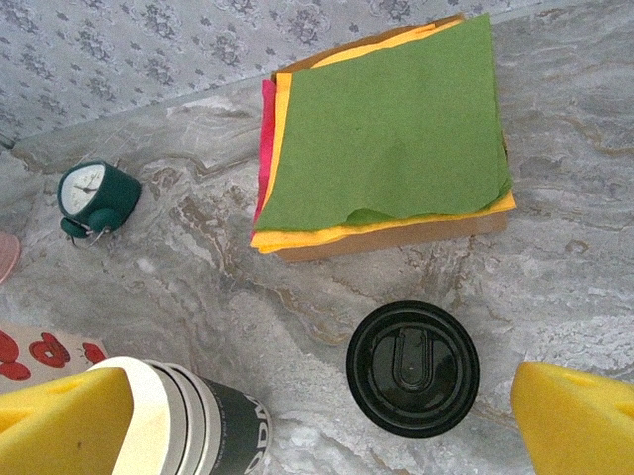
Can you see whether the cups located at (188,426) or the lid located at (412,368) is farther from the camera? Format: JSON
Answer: {"value": "lid"}
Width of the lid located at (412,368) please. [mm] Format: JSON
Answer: {"value_mm": 89}
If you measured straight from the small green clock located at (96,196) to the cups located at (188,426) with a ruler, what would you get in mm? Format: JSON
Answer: {"value_mm": 351}
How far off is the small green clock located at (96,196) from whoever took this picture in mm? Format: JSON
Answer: {"value_mm": 463}
